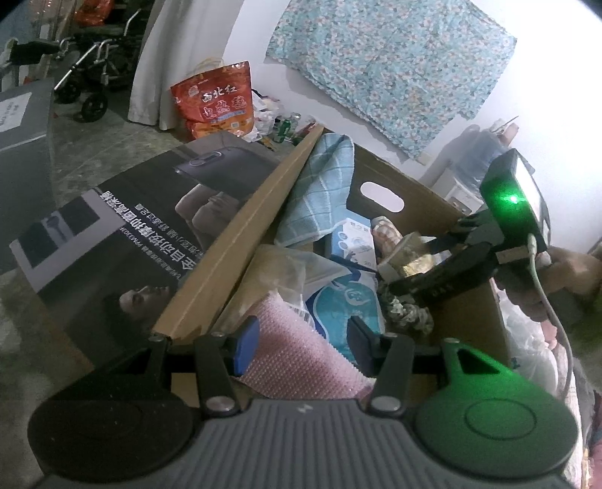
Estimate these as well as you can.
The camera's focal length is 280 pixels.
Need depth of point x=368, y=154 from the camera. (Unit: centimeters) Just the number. 38.5
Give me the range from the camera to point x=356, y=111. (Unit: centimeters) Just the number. 156.1
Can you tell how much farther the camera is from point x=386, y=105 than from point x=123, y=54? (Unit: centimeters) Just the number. 48.9
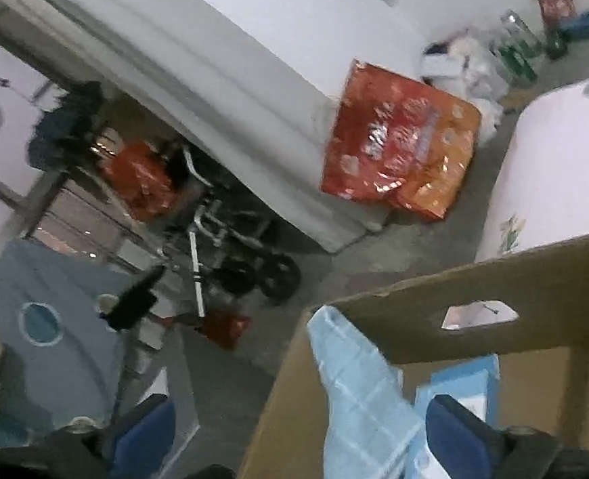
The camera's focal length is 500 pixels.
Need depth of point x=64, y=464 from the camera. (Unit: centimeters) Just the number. 7.5
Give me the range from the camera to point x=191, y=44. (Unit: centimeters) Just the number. 155.3
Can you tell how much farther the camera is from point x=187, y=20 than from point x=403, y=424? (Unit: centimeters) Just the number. 110.8
